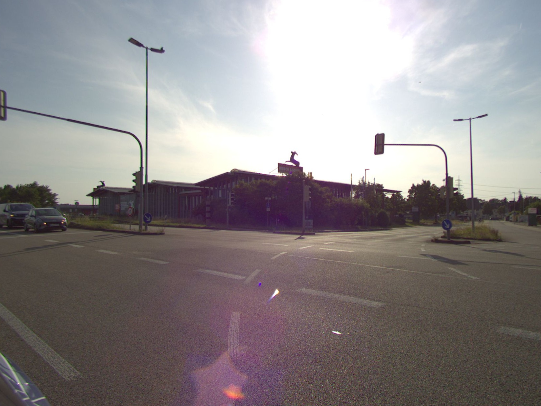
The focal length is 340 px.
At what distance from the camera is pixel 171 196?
71284mm

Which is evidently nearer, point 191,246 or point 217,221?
point 191,246

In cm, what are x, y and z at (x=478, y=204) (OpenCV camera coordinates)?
(1573, 13, 2512)

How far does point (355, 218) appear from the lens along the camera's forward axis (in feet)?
145

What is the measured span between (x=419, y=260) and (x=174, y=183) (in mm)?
71519

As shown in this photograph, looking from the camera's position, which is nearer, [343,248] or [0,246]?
[343,248]

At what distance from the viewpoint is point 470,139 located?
999 inches

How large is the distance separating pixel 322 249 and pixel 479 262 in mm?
4972

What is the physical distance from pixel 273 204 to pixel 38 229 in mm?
24184

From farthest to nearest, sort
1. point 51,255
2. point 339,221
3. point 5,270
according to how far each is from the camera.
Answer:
point 339,221 → point 51,255 → point 5,270

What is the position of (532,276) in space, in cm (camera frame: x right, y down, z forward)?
(534, 146, 675)

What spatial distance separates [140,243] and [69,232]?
1049 cm

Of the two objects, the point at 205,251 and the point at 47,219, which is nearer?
the point at 205,251

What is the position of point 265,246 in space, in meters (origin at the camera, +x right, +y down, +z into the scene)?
(-0.18, 1.67, 13.39)

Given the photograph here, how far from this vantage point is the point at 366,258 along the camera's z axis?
31.3 feet

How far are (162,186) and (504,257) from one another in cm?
6819

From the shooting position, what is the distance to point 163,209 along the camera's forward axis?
241ft

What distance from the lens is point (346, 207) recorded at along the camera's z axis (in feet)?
139

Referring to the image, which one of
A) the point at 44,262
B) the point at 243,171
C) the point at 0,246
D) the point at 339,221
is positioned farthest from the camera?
the point at 243,171

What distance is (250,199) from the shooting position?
37327mm

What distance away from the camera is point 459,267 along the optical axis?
786 centimetres

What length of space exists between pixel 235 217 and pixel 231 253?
31323 millimetres

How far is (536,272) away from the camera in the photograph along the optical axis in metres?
7.38
